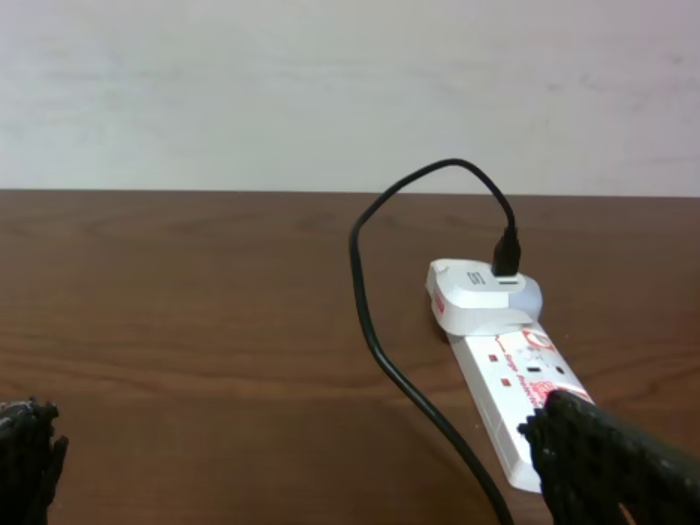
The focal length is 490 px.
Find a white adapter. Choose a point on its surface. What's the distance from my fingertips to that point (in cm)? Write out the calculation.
Where the fingertips would meet: pixel (280, 445), depth ≈ 9.5 cm
White adapter: pixel (486, 307), depth ≈ 32.8 cm
Forward = object depth - fingertip depth = 32.8 - 9.5 = 23.3 cm
Right of the fingertips ≈ 14.0 cm
Down from the fingertips ≈ -0.7 cm
Straight-line distance = √(forward² + right² + down²) = √(23.3² + 14.0² + (-0.7)²) = 27.2 cm
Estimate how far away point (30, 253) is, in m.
0.493
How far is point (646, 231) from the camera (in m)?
0.527
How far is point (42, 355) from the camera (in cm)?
36.2
